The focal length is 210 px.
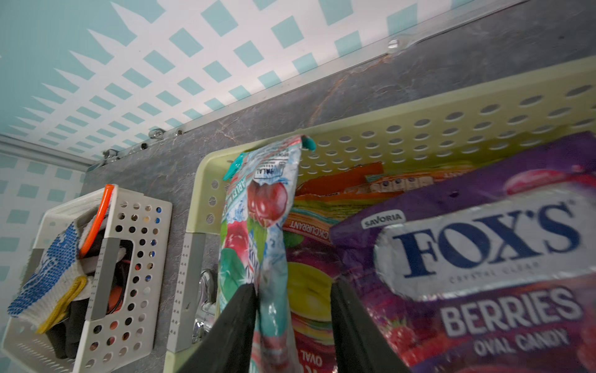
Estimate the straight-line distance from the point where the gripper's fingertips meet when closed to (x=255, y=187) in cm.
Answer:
5.3

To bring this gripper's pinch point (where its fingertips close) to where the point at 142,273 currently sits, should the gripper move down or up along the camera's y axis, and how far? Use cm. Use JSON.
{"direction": "down", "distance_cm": 6.6}

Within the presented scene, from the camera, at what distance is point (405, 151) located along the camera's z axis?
0.153 meters

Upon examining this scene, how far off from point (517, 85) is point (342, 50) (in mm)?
218

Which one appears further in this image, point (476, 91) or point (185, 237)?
point (185, 237)

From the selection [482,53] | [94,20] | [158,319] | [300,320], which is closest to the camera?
[300,320]

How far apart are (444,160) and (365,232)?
9.0 centimetres

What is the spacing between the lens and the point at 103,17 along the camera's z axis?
241mm

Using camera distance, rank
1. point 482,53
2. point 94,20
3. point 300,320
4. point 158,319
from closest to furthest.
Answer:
point 300,320
point 482,53
point 94,20
point 158,319

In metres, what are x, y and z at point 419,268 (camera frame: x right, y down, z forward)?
(0.064, 0.041, 0.105)

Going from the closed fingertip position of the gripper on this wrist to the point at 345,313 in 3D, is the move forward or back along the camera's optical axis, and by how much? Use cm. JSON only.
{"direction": "back", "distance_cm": 2.0}

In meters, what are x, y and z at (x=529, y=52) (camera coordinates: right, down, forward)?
(0.183, -0.093, 0.162)

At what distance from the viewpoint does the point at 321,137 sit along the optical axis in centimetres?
14.3

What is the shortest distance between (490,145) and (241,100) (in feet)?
1.065

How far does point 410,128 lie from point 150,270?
0.350m

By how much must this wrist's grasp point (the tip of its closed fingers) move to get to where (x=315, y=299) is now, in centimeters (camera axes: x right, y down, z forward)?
(1.4, 2.2, 4.2)

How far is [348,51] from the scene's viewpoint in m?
0.274

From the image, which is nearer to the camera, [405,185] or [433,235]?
[433,235]

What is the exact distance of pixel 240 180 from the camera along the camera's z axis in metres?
0.134

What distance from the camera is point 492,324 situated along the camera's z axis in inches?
3.64

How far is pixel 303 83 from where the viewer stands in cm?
26.9

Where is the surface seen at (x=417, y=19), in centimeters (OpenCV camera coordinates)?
(14.1, -17.0, 23.6)

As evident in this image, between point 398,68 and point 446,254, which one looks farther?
point 398,68

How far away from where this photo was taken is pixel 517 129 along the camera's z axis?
120 mm

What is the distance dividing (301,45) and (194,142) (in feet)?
0.732

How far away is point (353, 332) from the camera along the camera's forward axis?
0.067 metres

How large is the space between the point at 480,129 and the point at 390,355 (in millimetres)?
130
